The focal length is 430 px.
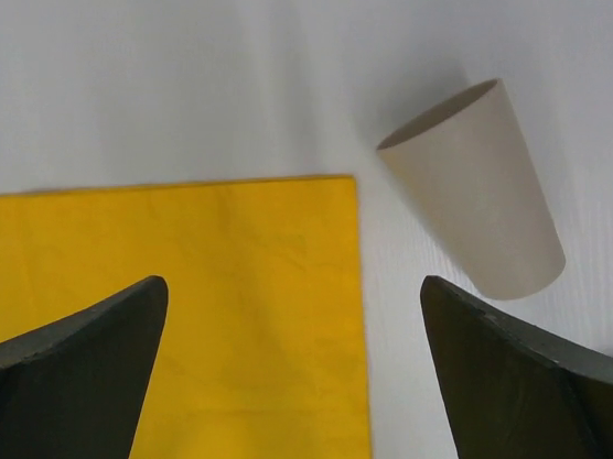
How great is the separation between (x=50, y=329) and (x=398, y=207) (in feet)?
0.891

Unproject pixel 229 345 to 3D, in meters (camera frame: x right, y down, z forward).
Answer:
(-0.064, 0.097, 0.361)

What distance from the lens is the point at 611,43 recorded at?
0.300m

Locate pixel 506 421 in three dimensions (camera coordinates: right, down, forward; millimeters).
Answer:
(42, 40, 90)

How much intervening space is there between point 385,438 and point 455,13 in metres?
0.340

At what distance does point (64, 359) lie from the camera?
0.274 ft

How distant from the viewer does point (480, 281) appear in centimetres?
31.5

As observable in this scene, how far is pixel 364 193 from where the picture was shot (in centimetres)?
33.2

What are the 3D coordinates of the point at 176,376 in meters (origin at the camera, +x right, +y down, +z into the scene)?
(-0.111, 0.127, 0.370)

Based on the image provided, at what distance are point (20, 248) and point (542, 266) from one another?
1.347 ft

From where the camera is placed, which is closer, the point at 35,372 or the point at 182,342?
the point at 35,372

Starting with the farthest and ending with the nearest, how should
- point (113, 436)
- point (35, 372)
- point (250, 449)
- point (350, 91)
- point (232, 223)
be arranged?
point (250, 449)
point (232, 223)
point (350, 91)
point (113, 436)
point (35, 372)

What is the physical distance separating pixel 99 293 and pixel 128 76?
0.180 meters

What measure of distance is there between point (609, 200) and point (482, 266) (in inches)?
4.52

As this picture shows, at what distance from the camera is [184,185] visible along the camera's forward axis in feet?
1.126

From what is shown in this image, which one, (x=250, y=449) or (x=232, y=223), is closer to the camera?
(x=232, y=223)

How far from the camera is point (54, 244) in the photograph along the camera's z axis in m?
0.360

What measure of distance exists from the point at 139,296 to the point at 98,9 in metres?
0.299

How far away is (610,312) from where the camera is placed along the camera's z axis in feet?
1.089

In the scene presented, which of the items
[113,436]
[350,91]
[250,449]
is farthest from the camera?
[250,449]

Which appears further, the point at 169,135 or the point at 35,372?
the point at 169,135

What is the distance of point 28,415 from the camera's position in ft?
0.239

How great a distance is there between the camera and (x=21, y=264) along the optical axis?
1.201ft
